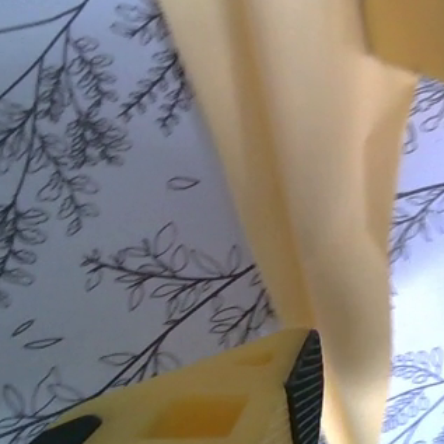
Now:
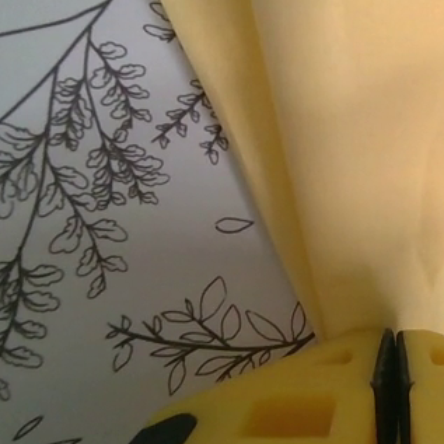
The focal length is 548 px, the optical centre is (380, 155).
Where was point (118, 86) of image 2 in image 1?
[90, 72]
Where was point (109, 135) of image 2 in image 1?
[84, 111]
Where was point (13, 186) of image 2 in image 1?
[9, 149]
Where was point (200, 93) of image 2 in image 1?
[157, 79]
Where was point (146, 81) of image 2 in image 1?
[113, 69]
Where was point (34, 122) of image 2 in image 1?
[25, 100]
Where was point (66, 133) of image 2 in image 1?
[49, 109]
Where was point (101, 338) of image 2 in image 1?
[77, 265]
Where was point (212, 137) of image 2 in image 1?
[166, 114]
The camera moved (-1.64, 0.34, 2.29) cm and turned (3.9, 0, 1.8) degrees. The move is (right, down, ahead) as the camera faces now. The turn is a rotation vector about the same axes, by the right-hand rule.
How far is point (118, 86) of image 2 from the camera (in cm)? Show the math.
In image 1: (90, 72)
Lens distortion: small
Without the rotation = (90, 72) rotated by (-3.9, 0, -1.8) degrees = (90, 119)
Parallax in y = 119 − 86 = 33 px
Pixels from centre = 119 − 155 = -36 px
Depth = (focal length × move down − pixels from centre × move ahead) / parallax = (548 × 0.34 − (-36) × 2.29) / 33 = (186.32 − (-82.44)) / 33 = 268.76 / 33 = 8.1 cm
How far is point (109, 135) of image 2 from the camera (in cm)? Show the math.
In image 1: (84, 111)
Lens distortion: small
Without the rotation = (84, 111) rotated by (-3.9, 0, -1.8) degrees = (84, 158)
Parallax in x = 84 − 109 = -25 px
Pixels from centre = 84 − 380 = -296 px
Depth = (focal length × move right − pixels from centre × move ahead) / parallax = (548 × (-1.64) − (-296) × 2.29) / (-25) = (-898.72 − (-677.84)) / (-25) = -220.88 / (-25) = 8.8 cm
